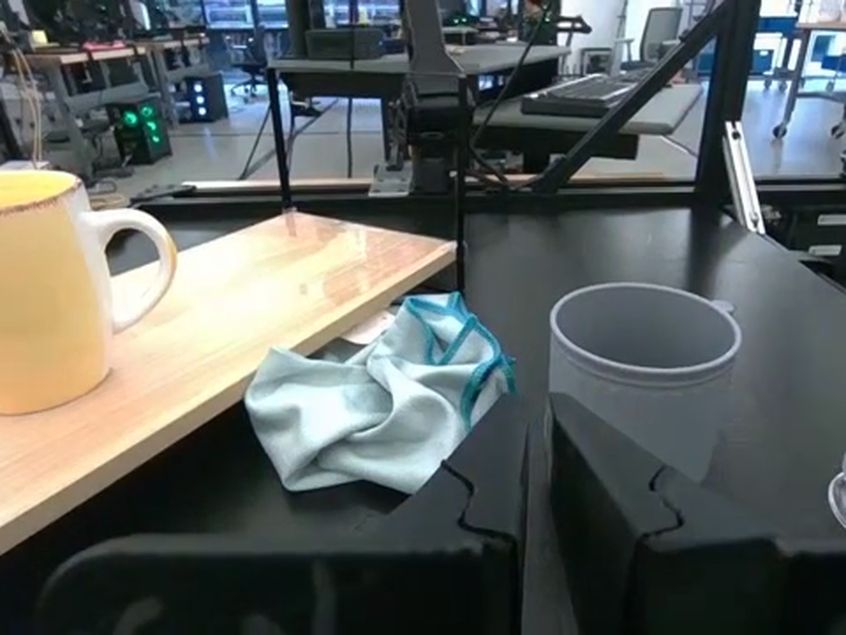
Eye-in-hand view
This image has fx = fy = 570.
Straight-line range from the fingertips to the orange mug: 26.6 centimeters.
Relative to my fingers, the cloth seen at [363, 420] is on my left.
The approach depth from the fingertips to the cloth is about 16.6 centimeters.
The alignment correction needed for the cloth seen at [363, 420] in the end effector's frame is 7.4 centimeters to the left and 9.4 centimeters down.
